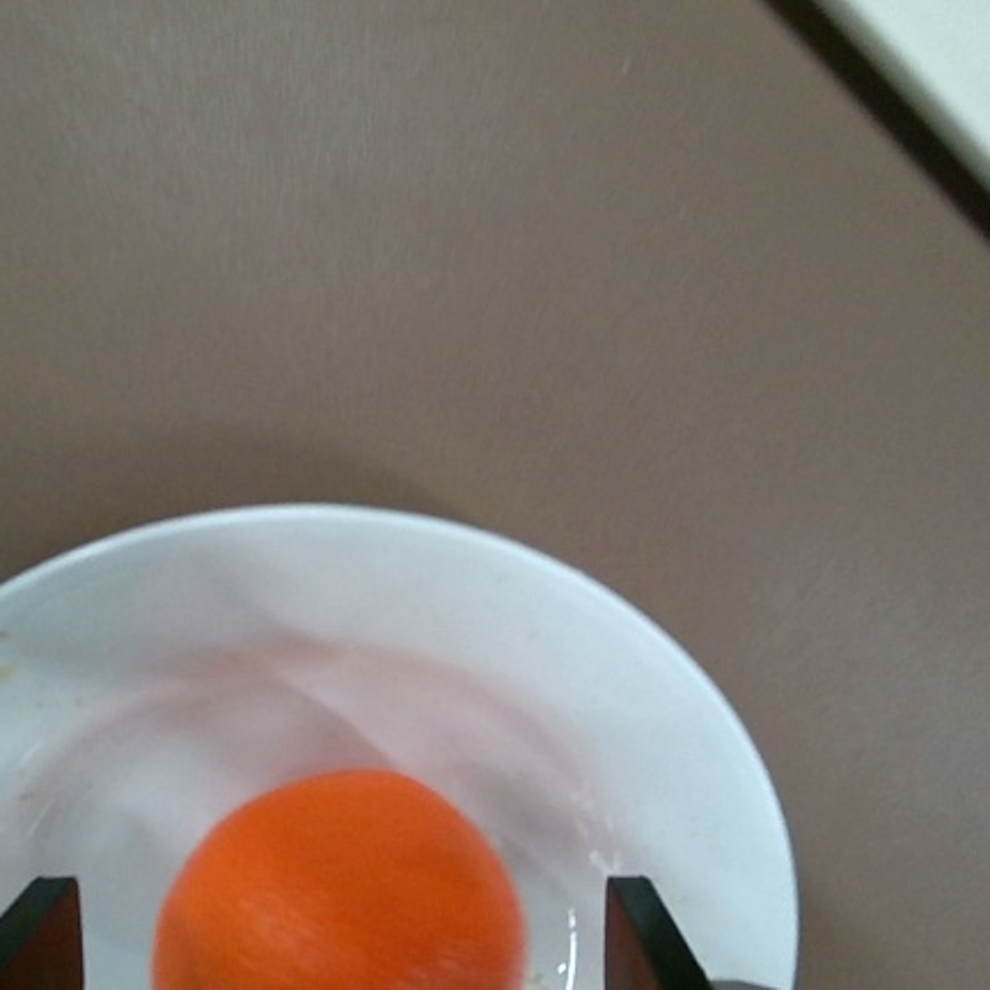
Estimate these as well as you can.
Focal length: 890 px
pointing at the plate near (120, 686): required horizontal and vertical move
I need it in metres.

left 0.049 m / up 0.033 m

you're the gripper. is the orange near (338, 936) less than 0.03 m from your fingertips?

yes

